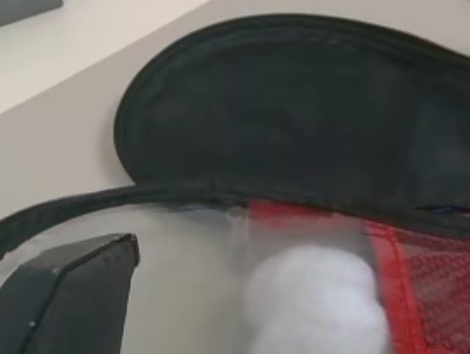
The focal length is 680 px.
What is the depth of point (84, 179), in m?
0.345
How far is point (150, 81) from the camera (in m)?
0.398
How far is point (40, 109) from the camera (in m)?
0.396
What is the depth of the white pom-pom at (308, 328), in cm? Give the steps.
Physical size ~ 4.5 cm
Opposite edges: (258, 330), (387, 327)
Size in pixels = sqrt((387 - 258)**2 + (330 - 327)**2) = 129 px
Distance = focal length * physical size / size in pixels = 680 * 4.5 / 129 = 23.7 cm
